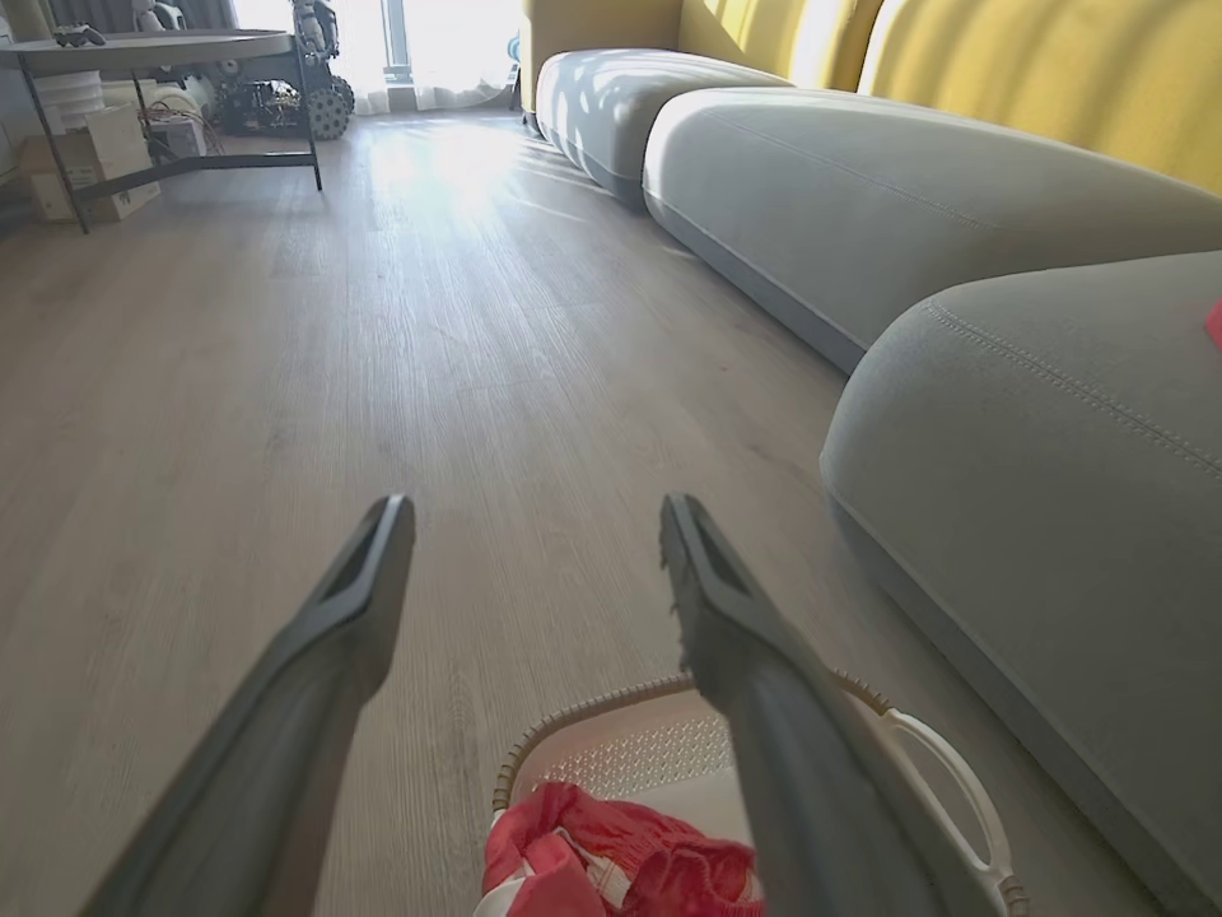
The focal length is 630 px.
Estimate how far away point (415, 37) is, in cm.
328.3
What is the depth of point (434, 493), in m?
0.861
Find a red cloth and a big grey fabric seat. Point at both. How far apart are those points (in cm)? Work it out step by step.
Red cloth: at (685, 867), depth: about 42.1 cm
Big grey fabric seat: at (1102, 513), depth: about 42.4 cm
Offset in the image plane: about 37.9 cm
Depth offset = 42.4 - 42.1 = 0.3 cm
Distance = sqrt(offset in the image plane^2 + depth offset^2) = sqrt(37.9^2 + 0.3^2) = 37.9 cm
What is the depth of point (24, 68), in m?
1.501
